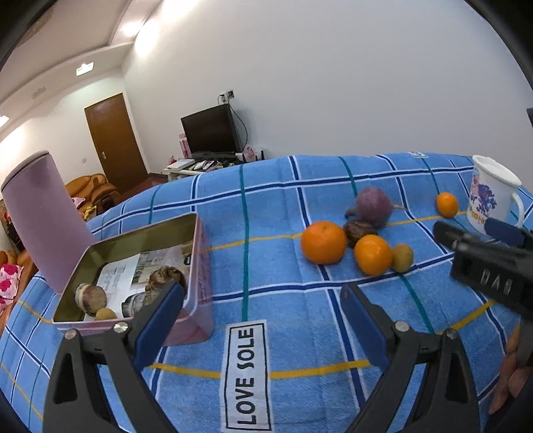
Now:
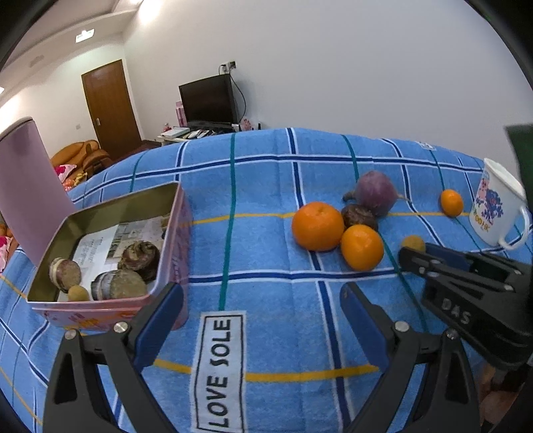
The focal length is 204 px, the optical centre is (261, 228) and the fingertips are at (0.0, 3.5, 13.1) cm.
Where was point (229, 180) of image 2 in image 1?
[241, 208]
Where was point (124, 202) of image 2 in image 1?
[144, 232]
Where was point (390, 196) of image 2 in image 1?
[386, 208]
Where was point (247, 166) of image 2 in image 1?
[256, 194]
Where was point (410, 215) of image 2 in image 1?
[408, 223]
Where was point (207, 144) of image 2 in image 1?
[218, 176]
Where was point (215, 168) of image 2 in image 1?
[228, 198]
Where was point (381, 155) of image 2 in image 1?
[377, 171]
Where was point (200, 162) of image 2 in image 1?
[213, 193]
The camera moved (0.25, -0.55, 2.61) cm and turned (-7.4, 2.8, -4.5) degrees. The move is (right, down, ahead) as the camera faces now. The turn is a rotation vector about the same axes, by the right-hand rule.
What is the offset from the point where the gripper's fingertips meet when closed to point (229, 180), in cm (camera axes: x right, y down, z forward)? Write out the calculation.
Same point in image 1: (241, 208)
Lens distortion: small
With the camera's turn undone = (241, 208) rotated by (7.4, -2.8, 4.5) degrees = (233, 179)
Shift in x = 233 - 229 = 4 px, too small to triangulate
Depth ≈ 25.0 cm
Right of the camera ≈ -4.1 cm
Down from the camera ≈ -6.0 cm
Offset = (right, down, depth) - fingertips = (-4.1, -6.0, 25.0) - (0.0, 3.5, 13.1) = (-4.1, -9.5, 11.9) cm
Between the fingers? no
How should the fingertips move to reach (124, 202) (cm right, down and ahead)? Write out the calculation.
Same point in image 1: (144, 232)
Lens distortion: too large to triangulate
Depth ≈ 21.5 cm
Right of the camera ≈ -17.4 cm
Down from the camera ≈ -3.3 cm
Offset = (right, down, depth) - fingertips = (-17.4, -3.3, 21.5) - (0.0, 3.5, 13.1) = (-17.4, -6.8, 8.4) cm
Between the fingers? no
